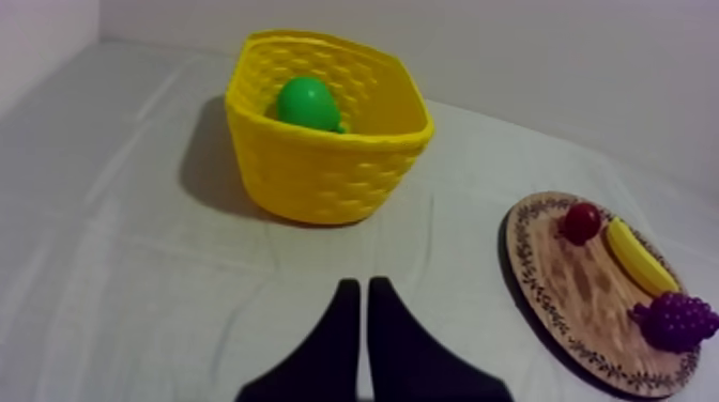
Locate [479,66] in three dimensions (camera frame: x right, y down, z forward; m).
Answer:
(0.210, -0.240, 0.673)

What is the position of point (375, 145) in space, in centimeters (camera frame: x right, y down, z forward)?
(1.3, -4.7, 33.1)

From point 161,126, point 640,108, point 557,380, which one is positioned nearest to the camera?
point 557,380

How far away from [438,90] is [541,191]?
0.257 meters

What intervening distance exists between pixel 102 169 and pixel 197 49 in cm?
32.8

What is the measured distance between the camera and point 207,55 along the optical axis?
63.0cm

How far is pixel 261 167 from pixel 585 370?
0.364m

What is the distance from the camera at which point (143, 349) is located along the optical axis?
10.17 inches

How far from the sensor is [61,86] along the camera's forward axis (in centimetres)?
47.2

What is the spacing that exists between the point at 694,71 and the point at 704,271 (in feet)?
1.417

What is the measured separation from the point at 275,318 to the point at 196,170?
200 millimetres

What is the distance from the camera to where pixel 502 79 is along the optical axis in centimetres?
68.8

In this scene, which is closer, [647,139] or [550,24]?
[550,24]

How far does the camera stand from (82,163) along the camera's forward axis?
381 mm

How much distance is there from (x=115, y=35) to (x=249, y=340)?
602 millimetres

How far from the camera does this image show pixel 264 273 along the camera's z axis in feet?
1.138

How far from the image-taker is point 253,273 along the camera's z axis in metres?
0.342

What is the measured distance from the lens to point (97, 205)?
0.346 meters

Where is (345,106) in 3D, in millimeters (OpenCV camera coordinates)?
(-19, -129, 537)

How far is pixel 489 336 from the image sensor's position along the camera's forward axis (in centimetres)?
35.2

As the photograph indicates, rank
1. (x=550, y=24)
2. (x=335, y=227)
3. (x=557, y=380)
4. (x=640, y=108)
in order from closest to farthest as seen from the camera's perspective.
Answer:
(x=557, y=380)
(x=335, y=227)
(x=550, y=24)
(x=640, y=108)

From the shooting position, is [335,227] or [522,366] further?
[335,227]

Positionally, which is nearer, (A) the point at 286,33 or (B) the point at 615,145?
(A) the point at 286,33
